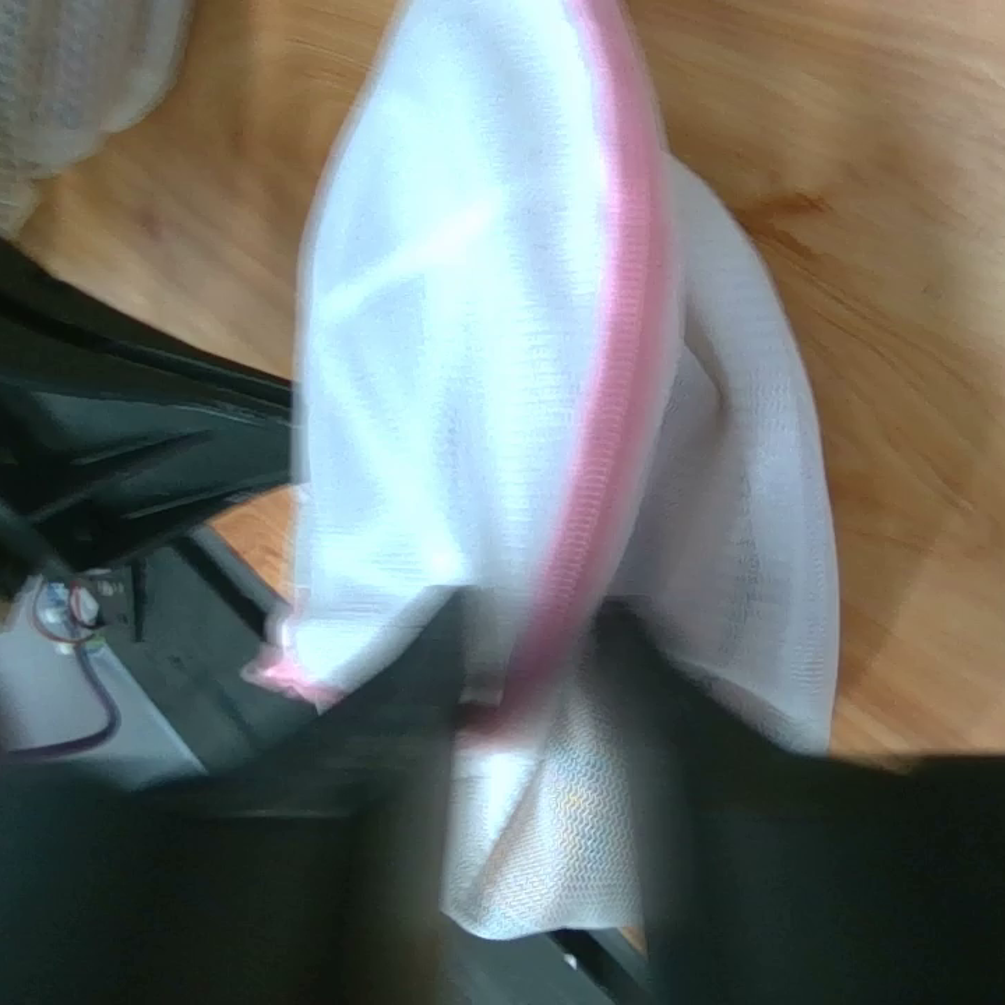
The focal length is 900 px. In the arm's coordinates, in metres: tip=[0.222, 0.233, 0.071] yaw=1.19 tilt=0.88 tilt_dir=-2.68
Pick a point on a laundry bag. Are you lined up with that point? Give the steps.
Laundry bag: at (559, 448)
Spot straight below the gripper: (734, 507)
Error right in the picture: about 0.017 m (measured in the arm's xy plane; from this camera angle, the point appears left of the landing spot)
Error up in the picture: about 0.033 m
Picture right, in the arm's axes = (cos(yaw), sin(yaw)) = (cos(1.19), sin(1.19)) = (0.372, 0.928)
Picture up, in the arm's axes = (-sin(yaw), cos(yaw)) = (-0.928, 0.372)
Move = error right * picture right + error up * picture up = 0.017 * (0.372, 0.928) + 0.033 * (-0.928, 0.372) = (-0.024, 0.028) m
Goal = tip + move = (0.222, 0.233) + (-0.024, 0.028) = (0.198, 0.261) m
Length of the move = sqrt((-0.024)^2 + 0.028^2) = 0.037 m
Lined up (within 0.02 m)? 0.037 >= 0.02, so no
